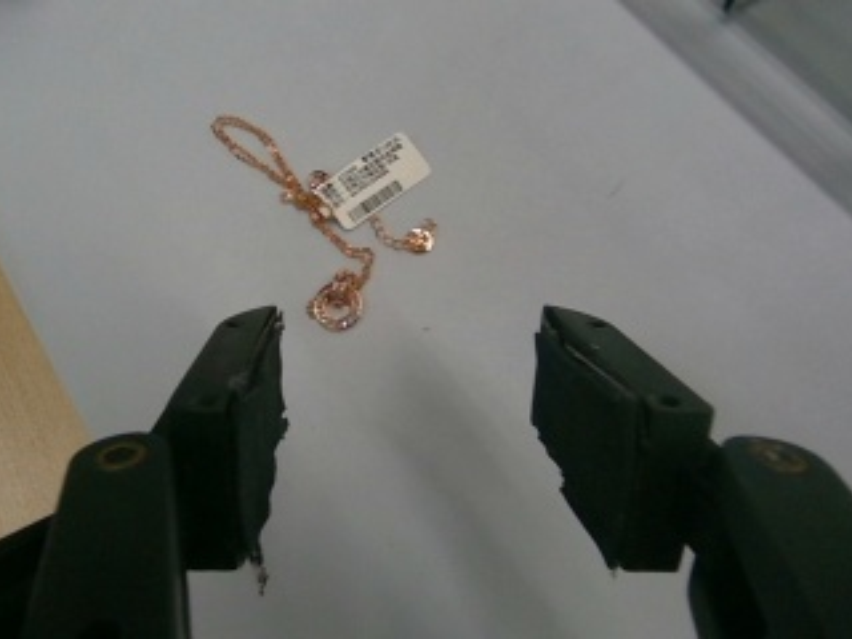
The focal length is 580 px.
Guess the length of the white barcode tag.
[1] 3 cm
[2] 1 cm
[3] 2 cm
1

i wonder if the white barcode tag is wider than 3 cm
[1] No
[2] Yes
1

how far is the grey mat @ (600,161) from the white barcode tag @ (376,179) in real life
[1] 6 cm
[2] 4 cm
1

